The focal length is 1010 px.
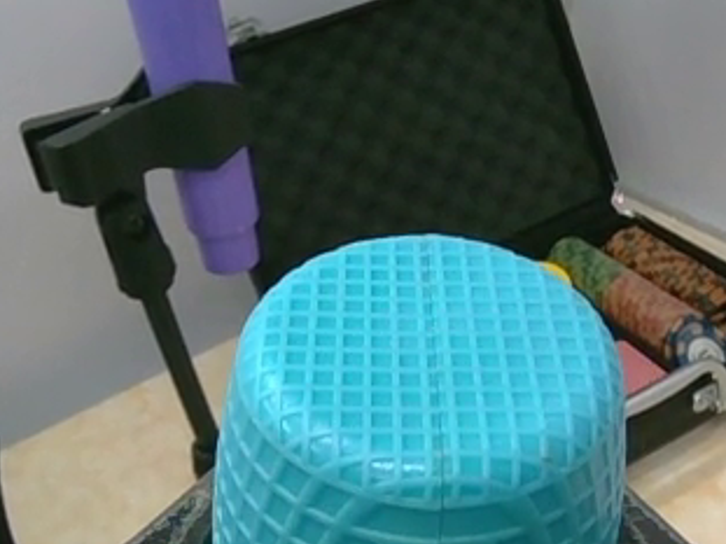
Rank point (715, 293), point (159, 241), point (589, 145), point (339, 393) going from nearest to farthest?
point (339, 393)
point (159, 241)
point (715, 293)
point (589, 145)

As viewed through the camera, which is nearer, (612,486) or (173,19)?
(612,486)

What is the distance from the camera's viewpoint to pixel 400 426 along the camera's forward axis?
0.081 meters

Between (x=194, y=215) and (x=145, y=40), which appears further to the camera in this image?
(x=194, y=215)

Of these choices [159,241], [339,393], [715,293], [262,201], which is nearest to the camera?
[339,393]

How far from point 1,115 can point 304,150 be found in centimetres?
20.7

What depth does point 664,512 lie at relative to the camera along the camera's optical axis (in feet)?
1.875

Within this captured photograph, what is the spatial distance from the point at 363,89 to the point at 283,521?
26.37 inches

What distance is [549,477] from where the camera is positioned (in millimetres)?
81

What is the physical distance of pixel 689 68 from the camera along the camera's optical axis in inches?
31.78

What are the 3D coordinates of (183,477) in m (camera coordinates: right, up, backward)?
(-0.121, -0.140, -0.687)

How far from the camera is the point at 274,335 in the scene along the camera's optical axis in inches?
3.55

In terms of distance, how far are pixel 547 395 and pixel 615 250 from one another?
0.681 metres

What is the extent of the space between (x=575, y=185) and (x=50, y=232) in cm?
40.2

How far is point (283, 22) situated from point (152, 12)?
430 mm

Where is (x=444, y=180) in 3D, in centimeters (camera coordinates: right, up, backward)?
(6.3, 6.8, -76.7)

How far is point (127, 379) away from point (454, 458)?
2.583 feet

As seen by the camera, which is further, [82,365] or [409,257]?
[82,365]

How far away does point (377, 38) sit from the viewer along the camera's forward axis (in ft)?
2.422

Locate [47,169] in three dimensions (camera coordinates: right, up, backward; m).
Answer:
(-0.114, 0.037, -0.380)

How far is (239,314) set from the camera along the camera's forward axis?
85.4 cm

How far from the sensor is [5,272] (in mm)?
762

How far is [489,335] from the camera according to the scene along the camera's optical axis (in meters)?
0.090
